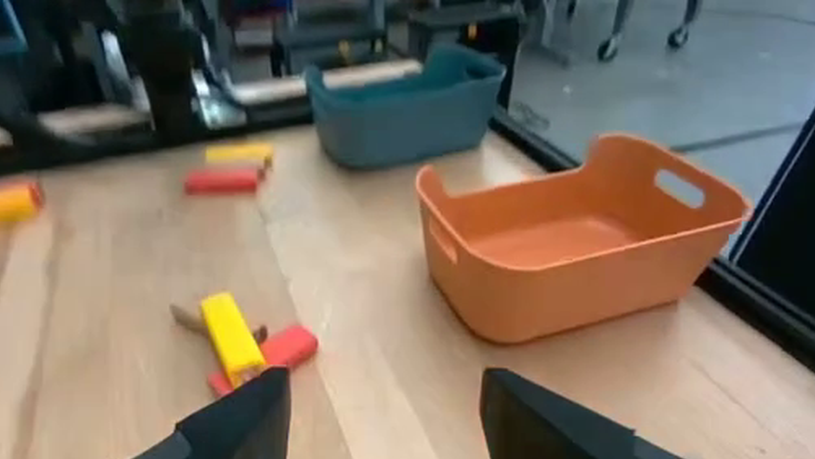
If a curtain were drawn across the photo starting from the left edge, would the yellow bar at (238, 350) be hidden before the centre is?
Yes

Which direction in the camera image, left or right, would you advise sending the gripper so it ends up farther from the yellow bar?
Right

Which way, right or left, should you tell someone standing in front of the camera and facing it to turn so the orange bin at (610, 222) is straight ahead?
Left

